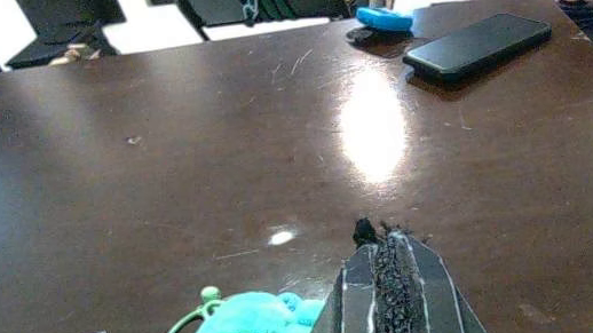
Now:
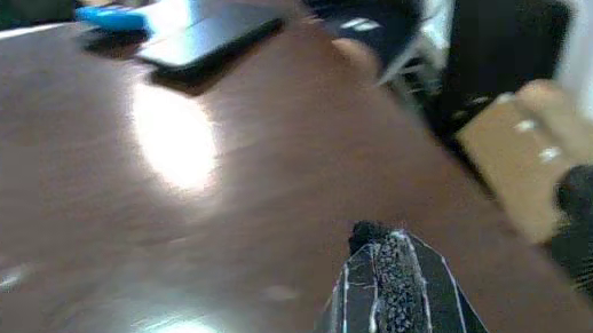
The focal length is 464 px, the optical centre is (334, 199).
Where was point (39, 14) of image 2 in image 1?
[308, 9]
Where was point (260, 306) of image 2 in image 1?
[510, 320]
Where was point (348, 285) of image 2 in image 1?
on the gripper
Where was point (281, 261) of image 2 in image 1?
[535, 281]
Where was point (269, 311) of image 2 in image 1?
[519, 328]
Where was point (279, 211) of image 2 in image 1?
[536, 230]
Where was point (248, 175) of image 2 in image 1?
[504, 188]
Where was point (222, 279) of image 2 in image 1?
[472, 284]
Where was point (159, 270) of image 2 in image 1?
hidden
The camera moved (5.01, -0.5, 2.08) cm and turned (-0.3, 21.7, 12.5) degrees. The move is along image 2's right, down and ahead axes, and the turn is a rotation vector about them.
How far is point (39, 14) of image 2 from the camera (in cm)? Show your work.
Same point in image 1: (308, 9)
Lens distortion: small
Corrected for the turn = (308, 9) rotated by (0.3, -21.7, -12.5) degrees = (71, 15)
Shift in x = 71 - 39 = 32 px
Pixels from centre = 71 - 334 = -263 px
Depth = (focal length * move right - pixels from centre * move ahead) / shift = (464 * 5.01 - (-263) * 2.08) / 32 = (2324.64 - (-547.04)) / 32 = 2871.68 / 32 = 89.7 cm
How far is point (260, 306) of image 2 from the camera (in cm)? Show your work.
Same point in image 1: (510, 320)
Lens distortion: small
Corrected for the turn = (510, 320) rotated by (0.3, -21.7, -12.5) degrees = (347, 289)
Shift in x = 347 - 260 = 87 px
Pixels from centre = 347 - 334 = 13 px
Depth = (focal length * move right - pixels from centre * move ahead) / shift = (464 * 5.01 - 13 * 2.08) / 87 = (2324.64 - 27.04) / 87 = 2297.6 / 87 = 26.4 cm
